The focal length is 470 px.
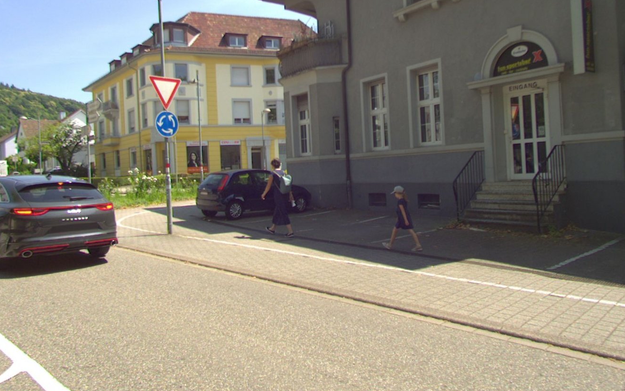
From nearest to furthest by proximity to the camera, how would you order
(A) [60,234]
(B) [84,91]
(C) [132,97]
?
(A) [60,234] → (C) [132,97] → (B) [84,91]

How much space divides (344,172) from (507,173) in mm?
5634

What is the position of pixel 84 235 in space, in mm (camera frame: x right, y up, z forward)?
(-3407, -575, 6982)

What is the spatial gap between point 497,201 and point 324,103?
687 cm

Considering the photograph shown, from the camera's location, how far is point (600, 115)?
9823mm

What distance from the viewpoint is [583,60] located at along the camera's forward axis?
30.8ft

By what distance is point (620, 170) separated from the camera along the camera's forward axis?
962 centimetres

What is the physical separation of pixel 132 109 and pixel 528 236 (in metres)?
41.1

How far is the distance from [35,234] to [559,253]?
813cm

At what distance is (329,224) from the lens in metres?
12.9

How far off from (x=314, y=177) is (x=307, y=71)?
3.55 meters

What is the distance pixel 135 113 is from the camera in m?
43.2

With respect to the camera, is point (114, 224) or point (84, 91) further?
point (84, 91)

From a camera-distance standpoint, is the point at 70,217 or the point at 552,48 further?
the point at 552,48

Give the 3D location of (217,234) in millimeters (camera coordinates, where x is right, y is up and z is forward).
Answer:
(-2245, -886, 11178)

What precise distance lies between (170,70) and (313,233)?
3205cm

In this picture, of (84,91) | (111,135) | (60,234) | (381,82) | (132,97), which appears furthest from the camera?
(84,91)

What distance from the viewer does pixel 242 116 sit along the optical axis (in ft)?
139

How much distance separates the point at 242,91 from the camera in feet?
138

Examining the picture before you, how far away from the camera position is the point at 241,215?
1393 cm

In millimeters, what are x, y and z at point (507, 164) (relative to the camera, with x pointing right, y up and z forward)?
(4769, 735, 11784)

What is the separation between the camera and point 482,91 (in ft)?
38.6

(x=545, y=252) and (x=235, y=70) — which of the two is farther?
(x=235, y=70)
